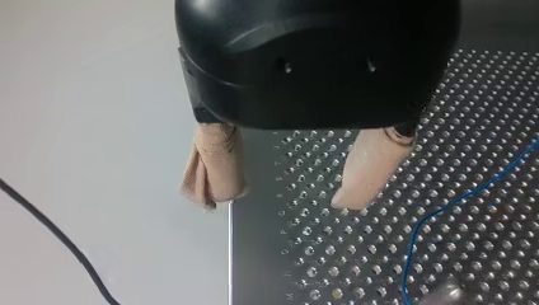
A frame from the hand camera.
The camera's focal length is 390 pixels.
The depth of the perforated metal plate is 36.4 centimetres.
